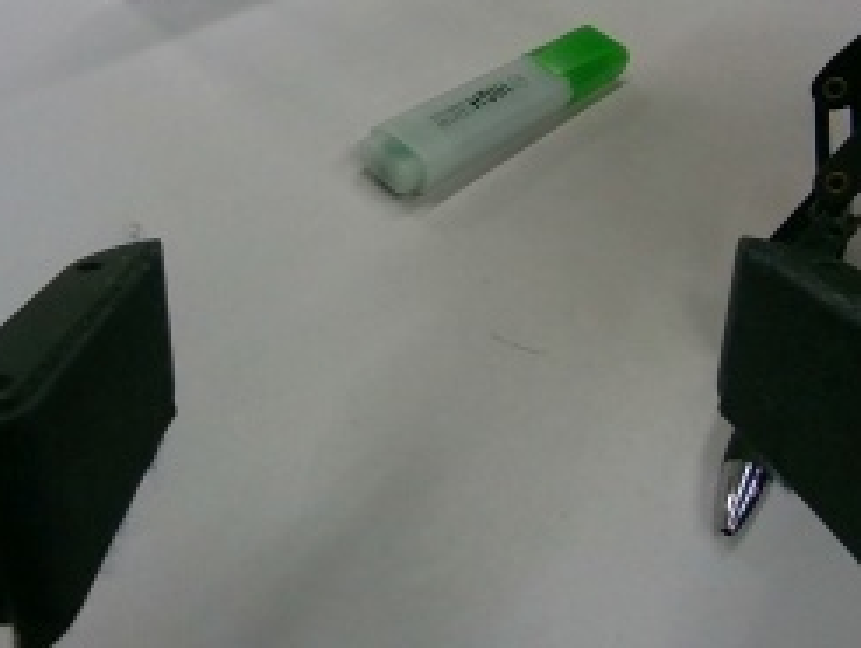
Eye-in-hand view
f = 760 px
Not the length, the width: how wide is the glue tube at 488,113? Tell me briefly.
Answer: About 2.4 centimetres across.
What's the z-distance of the glue tube at 488,113 from the camera? Answer in a sentence.
Answer: The camera is 24.0 centimetres from the glue tube at 488,113.
